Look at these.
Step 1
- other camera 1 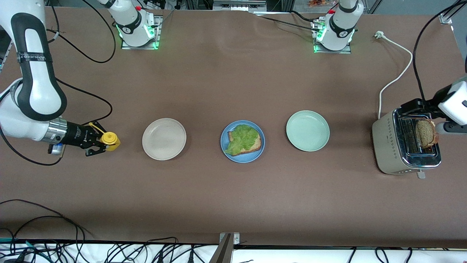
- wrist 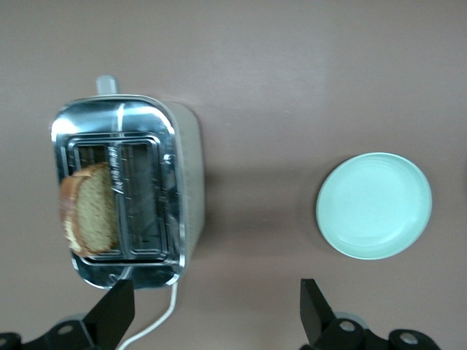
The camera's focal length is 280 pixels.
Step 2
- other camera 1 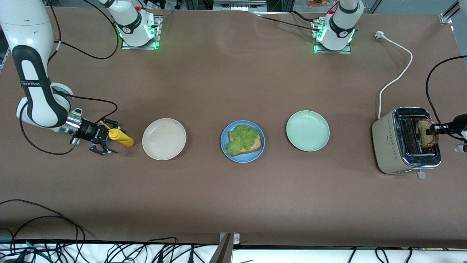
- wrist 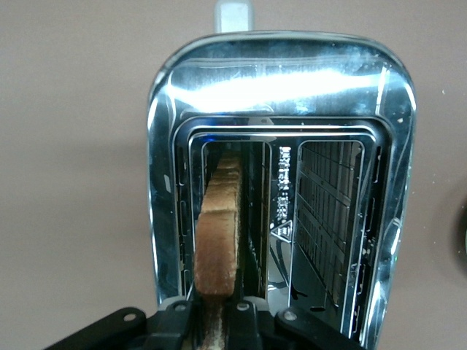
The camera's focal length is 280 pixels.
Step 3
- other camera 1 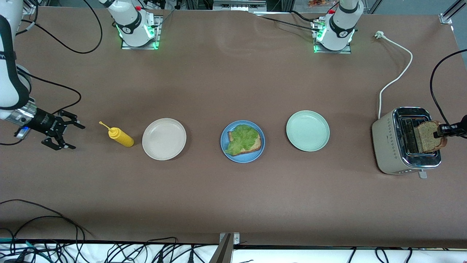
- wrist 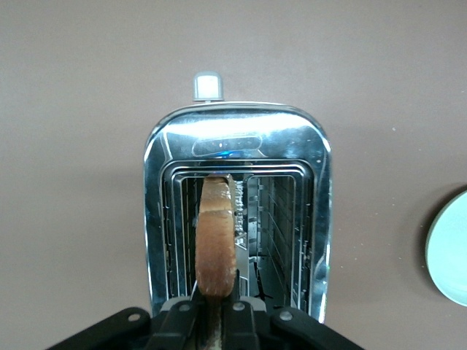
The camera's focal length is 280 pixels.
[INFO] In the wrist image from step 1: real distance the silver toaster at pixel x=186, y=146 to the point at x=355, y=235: 36.0 centimetres
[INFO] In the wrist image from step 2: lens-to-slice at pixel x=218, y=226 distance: 13.1 centimetres
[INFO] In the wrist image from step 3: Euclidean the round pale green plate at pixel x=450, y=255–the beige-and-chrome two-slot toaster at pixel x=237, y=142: 41.7 centimetres
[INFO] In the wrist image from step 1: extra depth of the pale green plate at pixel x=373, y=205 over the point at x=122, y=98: 19.4 centimetres
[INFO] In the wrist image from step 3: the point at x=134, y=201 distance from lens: 40.3 centimetres
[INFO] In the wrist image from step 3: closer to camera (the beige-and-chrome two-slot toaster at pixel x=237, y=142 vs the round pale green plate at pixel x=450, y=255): the beige-and-chrome two-slot toaster
